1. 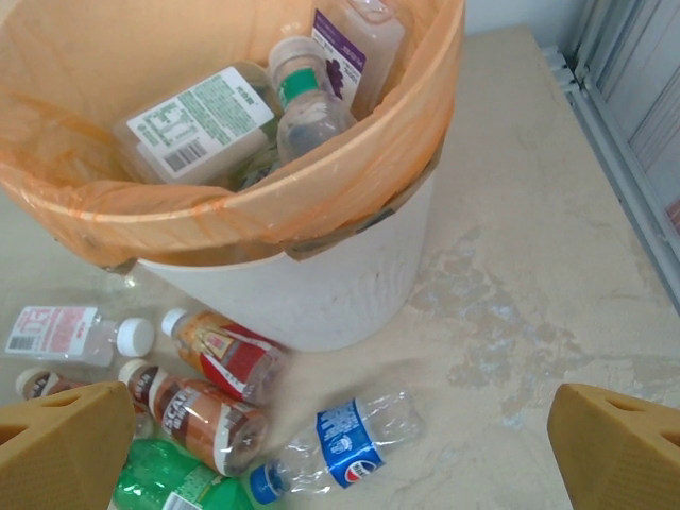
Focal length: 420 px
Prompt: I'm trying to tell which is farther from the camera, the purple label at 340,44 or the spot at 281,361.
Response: the spot at 281,361

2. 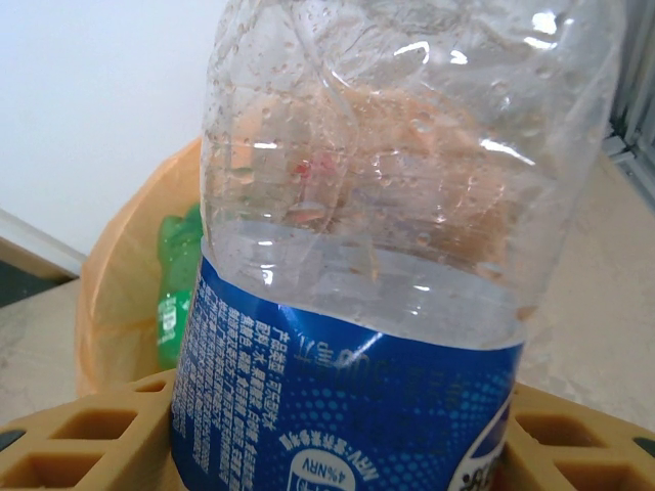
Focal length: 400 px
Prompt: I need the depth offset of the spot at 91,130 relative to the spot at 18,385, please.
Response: -15 cm

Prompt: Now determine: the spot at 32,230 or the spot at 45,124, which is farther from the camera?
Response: the spot at 32,230

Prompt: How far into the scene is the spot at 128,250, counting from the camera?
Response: 29 cm

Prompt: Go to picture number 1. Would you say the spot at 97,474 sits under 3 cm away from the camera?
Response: no

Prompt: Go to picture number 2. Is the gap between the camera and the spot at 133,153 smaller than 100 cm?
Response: yes

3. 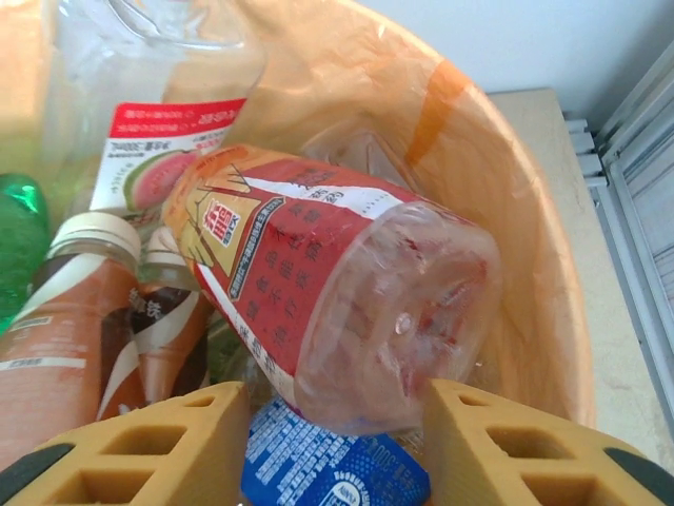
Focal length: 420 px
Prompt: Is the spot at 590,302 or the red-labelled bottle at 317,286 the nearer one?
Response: the red-labelled bottle at 317,286

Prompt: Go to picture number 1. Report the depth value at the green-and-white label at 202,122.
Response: 30 cm

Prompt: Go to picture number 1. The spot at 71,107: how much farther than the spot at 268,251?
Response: 8 cm

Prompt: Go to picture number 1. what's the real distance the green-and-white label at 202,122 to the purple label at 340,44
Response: 11 cm

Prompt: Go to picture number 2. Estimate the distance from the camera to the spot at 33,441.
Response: 6 cm

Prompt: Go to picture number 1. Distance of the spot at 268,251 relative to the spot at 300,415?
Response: 26 cm

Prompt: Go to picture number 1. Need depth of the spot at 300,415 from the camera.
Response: 40 cm

